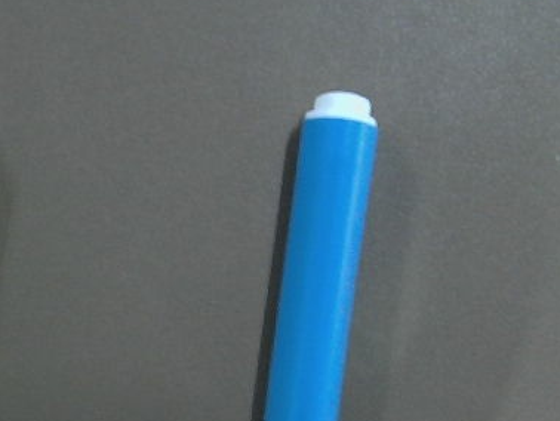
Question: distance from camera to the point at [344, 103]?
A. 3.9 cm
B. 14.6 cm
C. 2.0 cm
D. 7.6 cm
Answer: B

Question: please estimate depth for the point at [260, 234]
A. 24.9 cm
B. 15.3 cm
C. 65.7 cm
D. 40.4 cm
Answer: B

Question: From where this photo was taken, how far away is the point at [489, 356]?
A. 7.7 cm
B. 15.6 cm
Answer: B

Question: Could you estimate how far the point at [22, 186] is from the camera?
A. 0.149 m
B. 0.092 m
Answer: A

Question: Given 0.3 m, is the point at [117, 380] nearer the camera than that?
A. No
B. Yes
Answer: B

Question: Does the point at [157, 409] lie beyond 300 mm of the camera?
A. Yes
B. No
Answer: B

